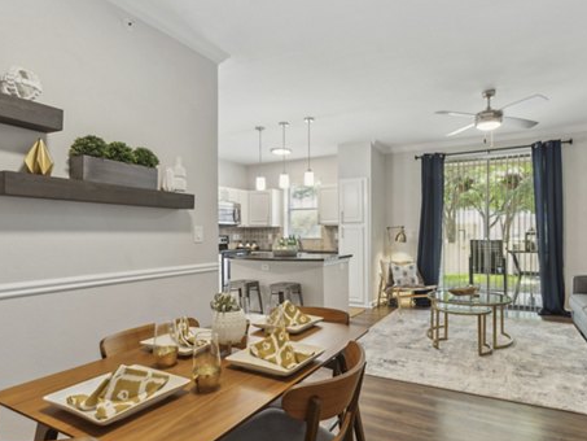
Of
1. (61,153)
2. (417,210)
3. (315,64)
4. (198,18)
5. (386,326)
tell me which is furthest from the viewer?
(417,210)

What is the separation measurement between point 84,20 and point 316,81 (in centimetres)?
206

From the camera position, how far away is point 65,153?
7.23 ft

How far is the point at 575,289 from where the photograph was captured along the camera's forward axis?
14.7ft

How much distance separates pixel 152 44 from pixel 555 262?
5.69 m

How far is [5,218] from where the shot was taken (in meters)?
1.95

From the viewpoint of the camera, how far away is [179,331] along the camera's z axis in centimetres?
159

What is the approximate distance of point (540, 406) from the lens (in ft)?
8.31

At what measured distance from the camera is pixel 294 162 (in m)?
7.68

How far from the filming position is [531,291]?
553cm

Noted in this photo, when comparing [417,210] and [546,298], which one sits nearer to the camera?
[546,298]

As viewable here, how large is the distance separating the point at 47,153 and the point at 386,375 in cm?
293

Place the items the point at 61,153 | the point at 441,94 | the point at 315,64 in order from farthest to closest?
1. the point at 441,94
2. the point at 315,64
3. the point at 61,153

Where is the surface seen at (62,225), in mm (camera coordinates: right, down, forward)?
(-1272, 29, 2167)

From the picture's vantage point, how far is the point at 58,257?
2135 millimetres

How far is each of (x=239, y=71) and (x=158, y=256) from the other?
6.28ft

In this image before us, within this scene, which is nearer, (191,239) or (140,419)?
(140,419)

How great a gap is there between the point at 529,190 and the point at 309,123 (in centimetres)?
355

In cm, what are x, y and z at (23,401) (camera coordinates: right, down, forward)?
(-82, 56, 118)

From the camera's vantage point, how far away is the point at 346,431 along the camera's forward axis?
1313 millimetres

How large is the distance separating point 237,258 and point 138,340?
321 cm

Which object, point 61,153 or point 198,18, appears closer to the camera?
point 61,153

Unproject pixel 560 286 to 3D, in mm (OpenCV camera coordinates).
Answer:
(3914, 958, 5174)
